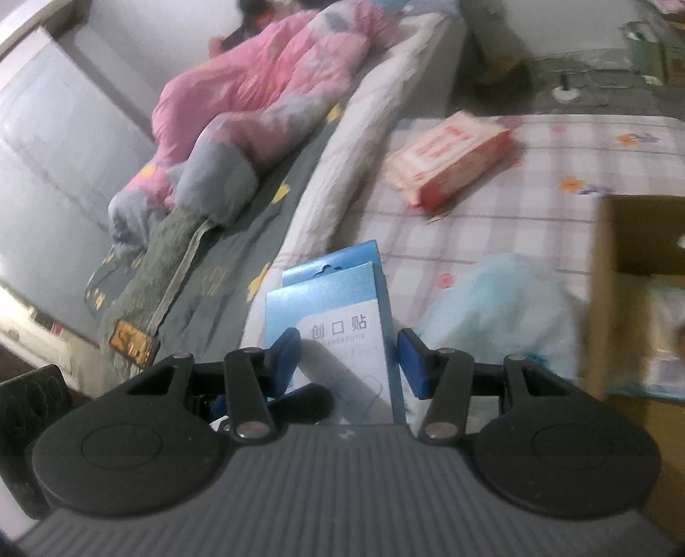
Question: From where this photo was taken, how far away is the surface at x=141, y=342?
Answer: 55.9 centimeters

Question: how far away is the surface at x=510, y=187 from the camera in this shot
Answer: 39.4 centimeters

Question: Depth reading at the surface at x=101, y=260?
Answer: 205.4 centimeters

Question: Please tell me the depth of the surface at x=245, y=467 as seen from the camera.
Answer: 4.6 centimeters

